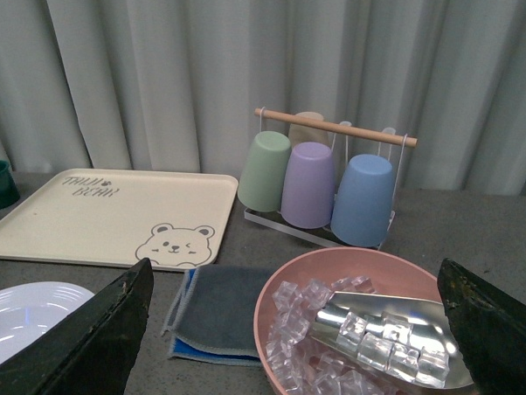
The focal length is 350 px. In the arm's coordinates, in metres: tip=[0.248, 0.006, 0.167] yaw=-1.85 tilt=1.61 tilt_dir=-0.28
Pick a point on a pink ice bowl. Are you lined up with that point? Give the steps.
Pink ice bowl: at (273, 323)
Spot straight below the gripper: below the picture
Error right in the picture ≈ -0.001 m
Error up in the picture ≈ 0.161 m
Picture right, in the arm's axes = (cos(yaw), sin(yaw)) = (cos(-1.85), sin(-1.85)) = (-0.276, -0.961)
Picture up, in the arm's axes = (-sin(yaw), cos(yaw)) = (0.961, -0.276)
Move = error right × picture right + error up × picture up = -0.001 × (-0.276, -0.961) + 0.161 × (0.961, -0.276) = (0.155, -0.043) m
New position = tip + move = (0.248, 0.006) + (0.155, -0.043) = (0.403, -0.037) m
Distance to move = √(0.155² + (-0.043)²) = 0.161 m
Lined up (within 0.02 m)? 0.161 ≥ 0.02, so no
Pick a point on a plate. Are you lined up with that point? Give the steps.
Plate: at (24, 320)
Spot straight below the gripper: below the picture
Error right in the picture ≈ -0.296 m
Error up in the picture ≈ 0.212 m
Picture right, in the arm's axes = (cos(yaw), sin(yaw)) = (cos(-1.85), sin(-1.85)) = (-0.276, -0.961)
Picture up, in the arm's axes = (-sin(yaw), cos(yaw)) = (0.961, -0.276)
Move = error right × picture right + error up × picture up = -0.296 × (-0.276, -0.961) + 0.212 × (0.961, -0.276) = (0.285, 0.226) m
New position = tip + move = (0.248, 0.006) + (0.285, 0.226) = (0.533, 0.232) m
Distance to move = √(0.285² + 0.226²) = 0.364 m
Lined up (within 0.02 m)? 0.364 ≥ 0.02, so no
